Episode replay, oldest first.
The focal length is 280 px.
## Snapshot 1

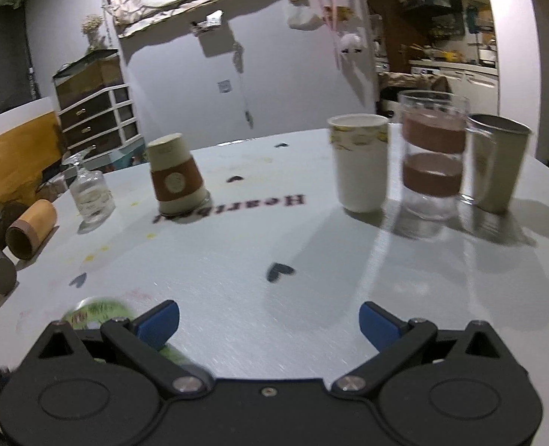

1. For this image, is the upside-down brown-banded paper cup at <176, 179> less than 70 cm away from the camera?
yes
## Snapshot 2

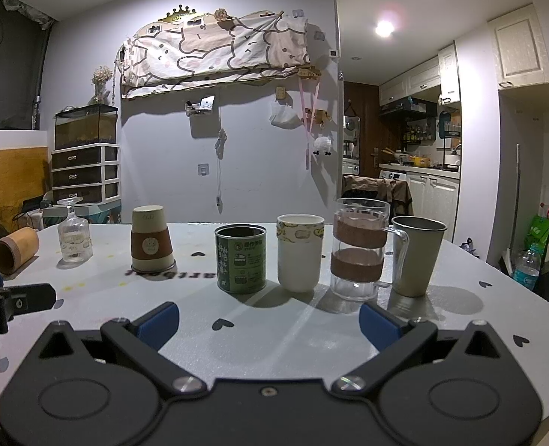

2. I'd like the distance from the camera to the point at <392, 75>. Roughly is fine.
about 259 cm
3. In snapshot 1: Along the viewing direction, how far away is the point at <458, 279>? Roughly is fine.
about 19 cm
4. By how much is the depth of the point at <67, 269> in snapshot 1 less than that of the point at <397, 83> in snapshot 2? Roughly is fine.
231 cm
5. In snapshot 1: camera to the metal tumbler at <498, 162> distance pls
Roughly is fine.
about 21 cm
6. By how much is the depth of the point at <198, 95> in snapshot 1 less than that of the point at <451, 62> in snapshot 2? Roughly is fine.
42 cm
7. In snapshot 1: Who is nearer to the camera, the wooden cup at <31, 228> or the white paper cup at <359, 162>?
the white paper cup
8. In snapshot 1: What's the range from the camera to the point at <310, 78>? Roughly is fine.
about 108 cm
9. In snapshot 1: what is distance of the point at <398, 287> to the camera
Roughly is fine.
about 20 cm
